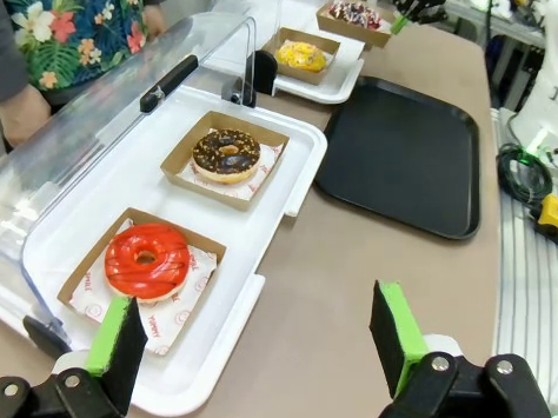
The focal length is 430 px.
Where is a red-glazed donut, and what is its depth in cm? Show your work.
Pixel: (147, 258)
Endpoints: (105, 261), (188, 261)
Apparent size = 188 - 105 = 83 px
Real size ~ 9.1 cm
Depth = focal length * real size / apparent size = 430 * 9.1 / 83 = 47.1 cm
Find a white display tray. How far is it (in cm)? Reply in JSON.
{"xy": [177, 382], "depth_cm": 38.1}
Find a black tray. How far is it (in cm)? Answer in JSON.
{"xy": [402, 159], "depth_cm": 64.4}
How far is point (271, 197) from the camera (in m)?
0.56
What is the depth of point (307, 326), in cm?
44.0
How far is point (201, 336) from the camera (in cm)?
42.0
